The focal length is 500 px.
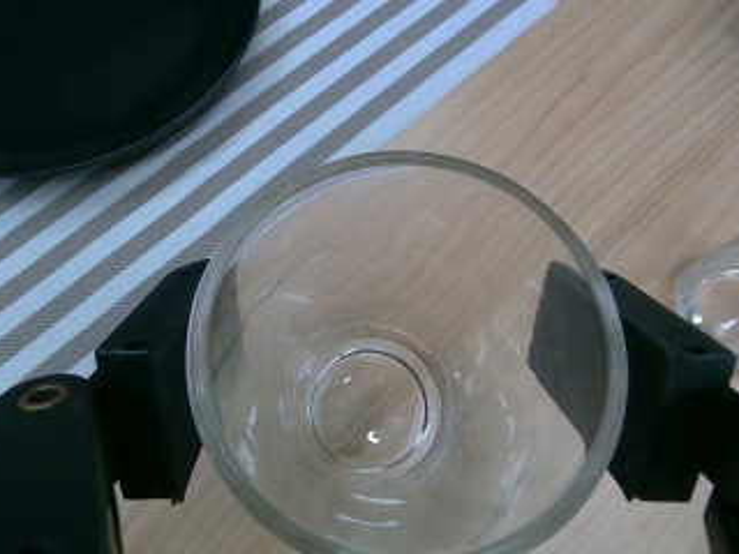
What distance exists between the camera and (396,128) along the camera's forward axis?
0.270m

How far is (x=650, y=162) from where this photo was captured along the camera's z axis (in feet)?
0.886

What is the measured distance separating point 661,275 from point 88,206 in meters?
0.285

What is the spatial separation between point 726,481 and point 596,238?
19.9 cm

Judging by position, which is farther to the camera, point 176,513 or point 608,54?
point 608,54

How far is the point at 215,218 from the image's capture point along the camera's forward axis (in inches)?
9.73

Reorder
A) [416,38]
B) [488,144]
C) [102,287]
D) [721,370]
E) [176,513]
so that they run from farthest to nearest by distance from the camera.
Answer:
[416,38] → [488,144] → [102,287] → [176,513] → [721,370]

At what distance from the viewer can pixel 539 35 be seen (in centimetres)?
29.6

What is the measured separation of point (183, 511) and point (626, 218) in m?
0.249

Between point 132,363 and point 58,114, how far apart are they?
24.7 centimetres

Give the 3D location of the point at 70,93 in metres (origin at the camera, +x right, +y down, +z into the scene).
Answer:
(-0.161, -0.099, 0.259)

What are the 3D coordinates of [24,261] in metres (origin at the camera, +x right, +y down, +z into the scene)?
(-0.169, -0.007, 0.234)

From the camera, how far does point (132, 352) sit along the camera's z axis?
6.9cm

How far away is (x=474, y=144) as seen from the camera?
10.61 inches

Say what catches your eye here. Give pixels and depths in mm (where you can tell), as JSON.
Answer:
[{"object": "clear glass", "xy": [405, 358]}, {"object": "black plate", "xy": [42, 77], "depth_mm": 262}, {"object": "grey-and-white striped placemat", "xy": [26, 255], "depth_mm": 236}]

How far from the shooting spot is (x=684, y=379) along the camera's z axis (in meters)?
0.073

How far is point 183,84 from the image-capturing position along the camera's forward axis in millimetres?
256

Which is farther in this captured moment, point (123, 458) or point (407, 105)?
point (407, 105)
